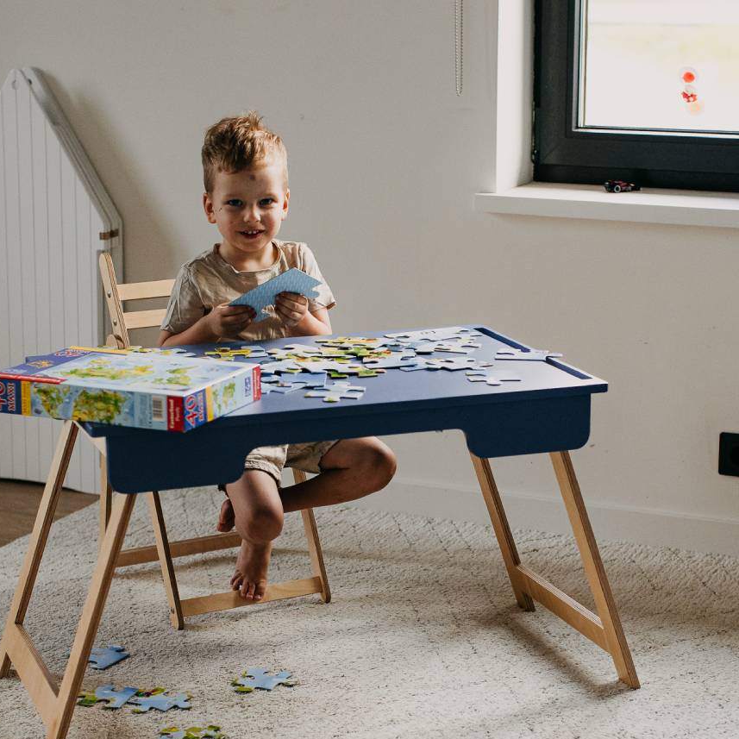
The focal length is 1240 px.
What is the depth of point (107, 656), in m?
2.486
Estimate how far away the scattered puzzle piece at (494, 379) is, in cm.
217.6
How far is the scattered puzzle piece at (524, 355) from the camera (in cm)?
233.6
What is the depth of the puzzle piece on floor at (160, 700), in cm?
231.6
